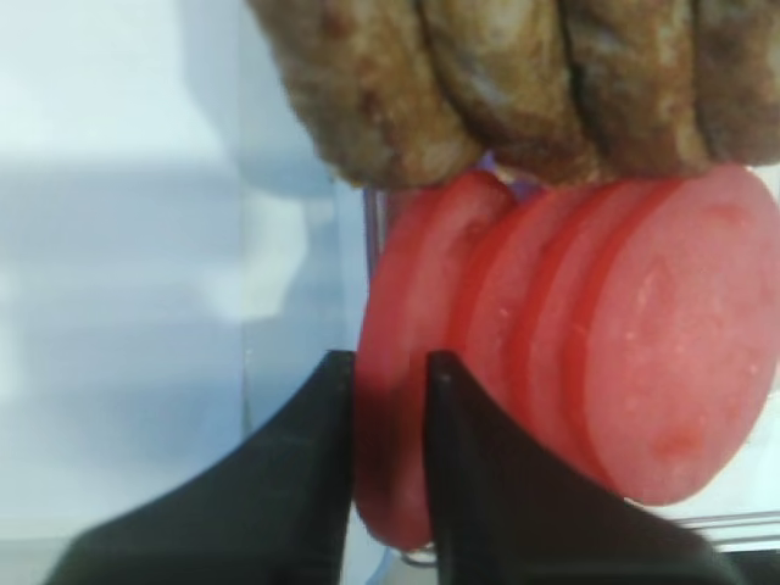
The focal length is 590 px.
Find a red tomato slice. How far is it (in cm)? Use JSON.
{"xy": [673, 341], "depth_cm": 13.7}
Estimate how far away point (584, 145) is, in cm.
10.8
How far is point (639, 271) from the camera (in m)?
0.127
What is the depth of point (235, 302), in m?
0.165
